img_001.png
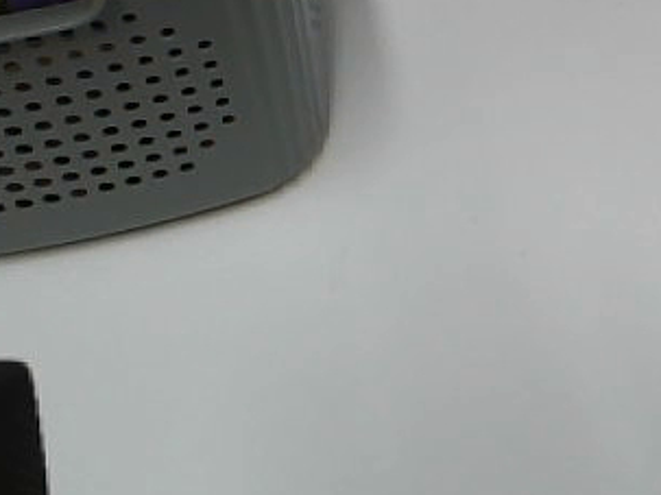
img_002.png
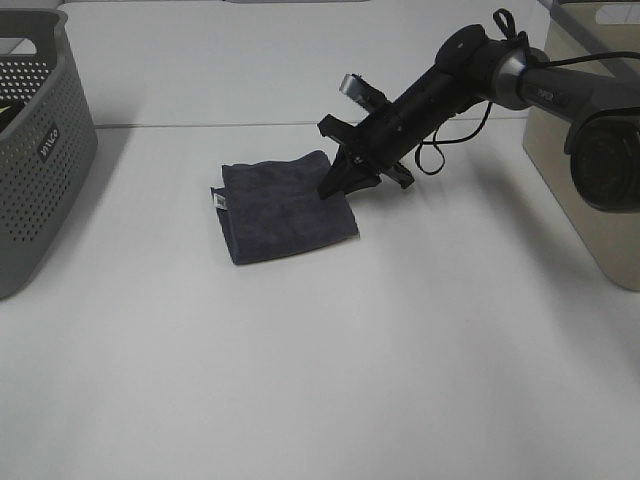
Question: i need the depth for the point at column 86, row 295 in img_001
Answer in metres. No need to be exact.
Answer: 0.43 m

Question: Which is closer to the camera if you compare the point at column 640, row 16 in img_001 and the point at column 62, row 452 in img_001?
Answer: the point at column 62, row 452 in img_001

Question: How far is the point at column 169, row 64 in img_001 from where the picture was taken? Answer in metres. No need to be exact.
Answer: 0.37 m

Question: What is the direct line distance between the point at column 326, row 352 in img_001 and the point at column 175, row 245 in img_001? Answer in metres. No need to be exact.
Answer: 0.08 m

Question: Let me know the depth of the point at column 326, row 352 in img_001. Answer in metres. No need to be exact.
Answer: 0.40 m

